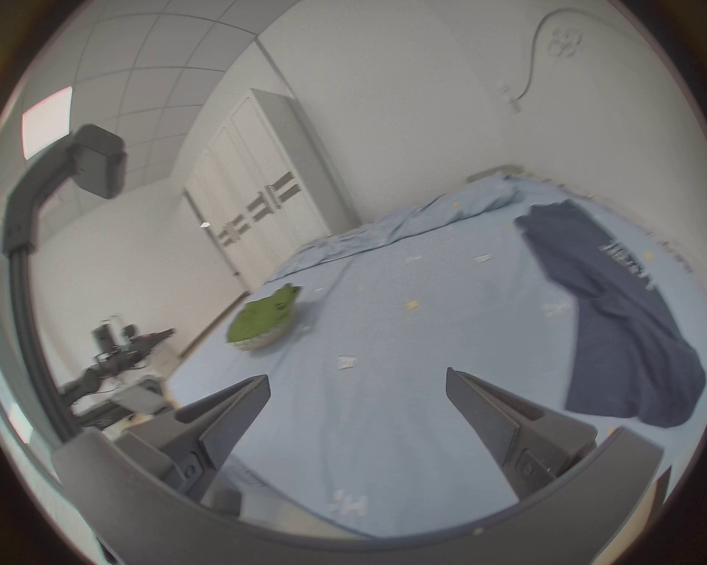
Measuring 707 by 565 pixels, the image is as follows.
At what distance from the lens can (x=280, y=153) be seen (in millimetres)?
1313

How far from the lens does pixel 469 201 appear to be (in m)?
0.70

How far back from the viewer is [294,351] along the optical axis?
0.50m

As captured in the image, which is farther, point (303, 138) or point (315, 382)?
point (303, 138)

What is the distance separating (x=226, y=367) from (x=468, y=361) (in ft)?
2.44

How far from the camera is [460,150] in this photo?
1280 mm

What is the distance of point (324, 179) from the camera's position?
5.589 feet

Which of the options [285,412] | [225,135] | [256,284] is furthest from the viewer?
[256,284]

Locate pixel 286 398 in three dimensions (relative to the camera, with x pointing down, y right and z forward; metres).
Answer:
(0.247, -0.142, 0.362)

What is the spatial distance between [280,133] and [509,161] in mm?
1946

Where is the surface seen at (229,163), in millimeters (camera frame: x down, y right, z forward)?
(-1184, -1221, 1492)

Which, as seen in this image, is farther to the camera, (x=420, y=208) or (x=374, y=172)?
(x=374, y=172)

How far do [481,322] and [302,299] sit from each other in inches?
25.55

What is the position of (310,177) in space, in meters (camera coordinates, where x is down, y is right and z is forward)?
(-0.923, -0.367, 1.519)

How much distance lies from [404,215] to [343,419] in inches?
35.62

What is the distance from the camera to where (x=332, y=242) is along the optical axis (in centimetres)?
114.2

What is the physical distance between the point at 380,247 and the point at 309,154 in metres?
1.35

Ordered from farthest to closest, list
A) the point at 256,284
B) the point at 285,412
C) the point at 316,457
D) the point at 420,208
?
1. the point at 256,284
2. the point at 420,208
3. the point at 285,412
4. the point at 316,457

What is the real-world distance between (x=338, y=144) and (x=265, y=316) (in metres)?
1.79

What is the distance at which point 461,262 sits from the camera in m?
0.48

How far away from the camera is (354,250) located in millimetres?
980

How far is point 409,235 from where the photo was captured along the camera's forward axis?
32.57 inches

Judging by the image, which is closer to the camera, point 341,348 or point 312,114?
point 341,348
